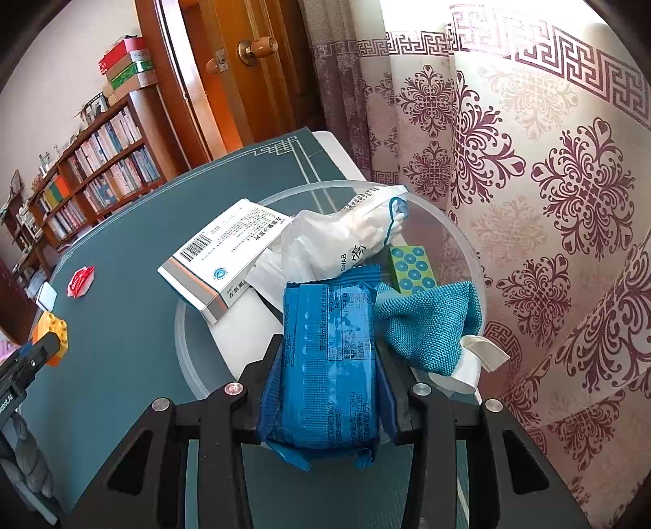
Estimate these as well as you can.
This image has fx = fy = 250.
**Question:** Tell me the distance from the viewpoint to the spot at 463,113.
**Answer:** 16.7 cm

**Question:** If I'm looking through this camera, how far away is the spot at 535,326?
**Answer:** 24.9 cm

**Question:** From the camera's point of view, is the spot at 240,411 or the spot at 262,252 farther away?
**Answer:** the spot at 262,252

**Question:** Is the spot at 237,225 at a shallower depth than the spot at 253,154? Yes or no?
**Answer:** yes

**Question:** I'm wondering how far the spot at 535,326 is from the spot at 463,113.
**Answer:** 28.3 cm

